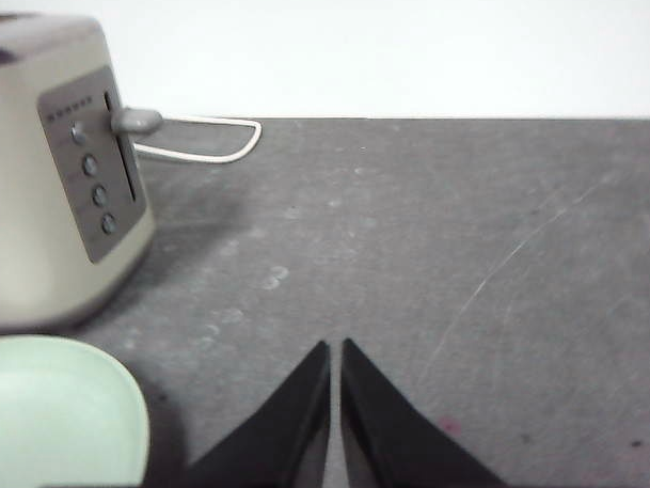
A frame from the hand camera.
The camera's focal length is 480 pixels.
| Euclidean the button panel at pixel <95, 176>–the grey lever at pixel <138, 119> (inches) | 1.9 |
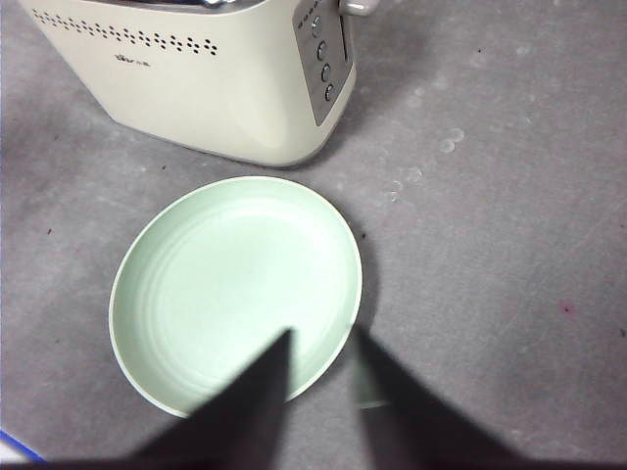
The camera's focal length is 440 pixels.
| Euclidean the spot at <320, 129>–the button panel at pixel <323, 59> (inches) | 2.4 |
